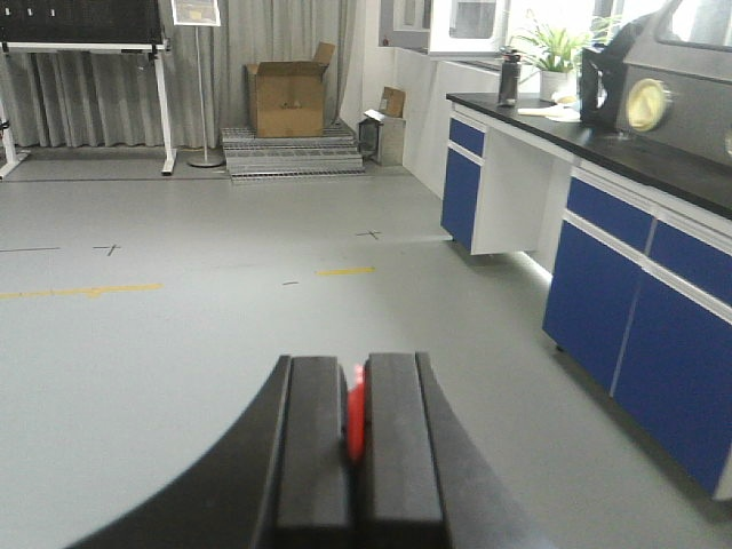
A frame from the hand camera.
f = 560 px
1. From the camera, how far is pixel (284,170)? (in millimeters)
3879
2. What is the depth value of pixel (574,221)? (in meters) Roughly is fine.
1.77
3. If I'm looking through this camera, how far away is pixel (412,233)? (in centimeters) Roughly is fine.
299
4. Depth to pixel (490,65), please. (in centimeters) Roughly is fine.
290
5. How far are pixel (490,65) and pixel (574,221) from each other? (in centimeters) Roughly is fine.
141
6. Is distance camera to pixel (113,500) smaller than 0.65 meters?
Nope.
